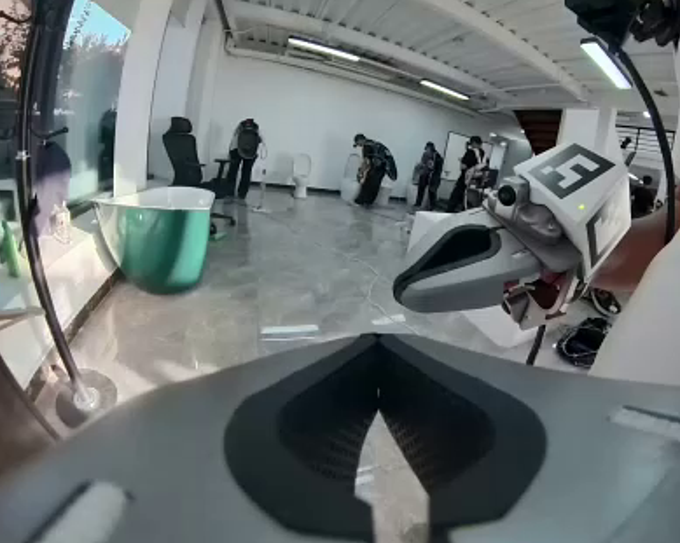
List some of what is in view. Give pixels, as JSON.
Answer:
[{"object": "coat rack", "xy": [44, 144]}]

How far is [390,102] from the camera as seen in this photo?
409.8 cm

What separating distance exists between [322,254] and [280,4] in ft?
10.807

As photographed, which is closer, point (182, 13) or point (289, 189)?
point (182, 13)

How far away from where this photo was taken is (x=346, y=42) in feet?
9.587

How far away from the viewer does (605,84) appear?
80.84 inches

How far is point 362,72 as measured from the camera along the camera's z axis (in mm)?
3721

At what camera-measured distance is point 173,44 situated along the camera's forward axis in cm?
187.7

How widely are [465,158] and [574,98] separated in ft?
7.679

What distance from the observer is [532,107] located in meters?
3.417

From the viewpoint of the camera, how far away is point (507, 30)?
1836 mm

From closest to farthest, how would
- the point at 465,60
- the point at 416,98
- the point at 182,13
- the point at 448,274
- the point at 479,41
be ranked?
1. the point at 448,274
2. the point at 182,13
3. the point at 479,41
4. the point at 465,60
5. the point at 416,98

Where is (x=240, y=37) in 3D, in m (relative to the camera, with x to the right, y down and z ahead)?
(-1.798, -3.681, 3.193)

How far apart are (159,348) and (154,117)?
2.254 meters

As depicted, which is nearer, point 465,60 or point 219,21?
point 219,21

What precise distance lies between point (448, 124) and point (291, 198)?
3.442 m

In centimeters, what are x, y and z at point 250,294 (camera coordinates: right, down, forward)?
(-61.3, 16.7, 184.9)

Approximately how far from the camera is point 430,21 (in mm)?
2139
